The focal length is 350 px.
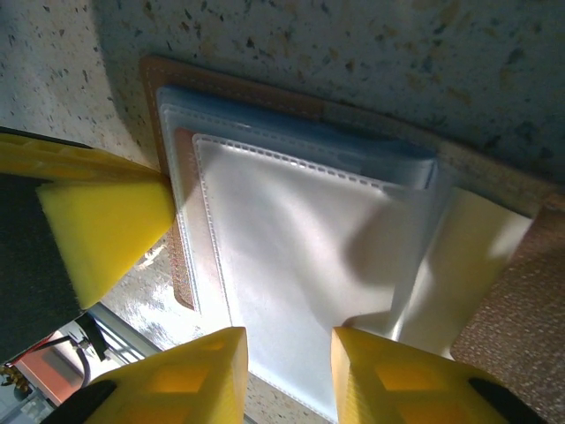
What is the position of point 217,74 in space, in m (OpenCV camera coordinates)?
(-0.016, -0.035, 0.086)

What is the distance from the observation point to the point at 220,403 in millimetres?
61

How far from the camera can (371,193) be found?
65 millimetres

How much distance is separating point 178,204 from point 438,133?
0.07m

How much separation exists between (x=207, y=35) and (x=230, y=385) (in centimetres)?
7.9

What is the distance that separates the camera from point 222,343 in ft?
0.26

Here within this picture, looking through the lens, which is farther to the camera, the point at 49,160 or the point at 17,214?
the point at 49,160

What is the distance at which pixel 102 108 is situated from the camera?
12.4 centimetres

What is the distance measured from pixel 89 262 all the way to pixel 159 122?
0.05 metres

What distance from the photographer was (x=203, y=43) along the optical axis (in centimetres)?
8.4

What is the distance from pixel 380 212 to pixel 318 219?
1.4 cm

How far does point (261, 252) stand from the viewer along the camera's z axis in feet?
0.30

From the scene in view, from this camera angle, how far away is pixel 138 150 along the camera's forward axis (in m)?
0.12

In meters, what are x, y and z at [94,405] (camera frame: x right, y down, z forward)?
(-0.031, 0.031, 0.056)

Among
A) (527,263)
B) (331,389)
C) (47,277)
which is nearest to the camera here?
(527,263)

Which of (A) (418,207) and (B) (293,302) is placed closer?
(A) (418,207)

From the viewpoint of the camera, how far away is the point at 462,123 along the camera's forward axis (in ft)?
0.20

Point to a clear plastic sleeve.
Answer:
(299, 238)
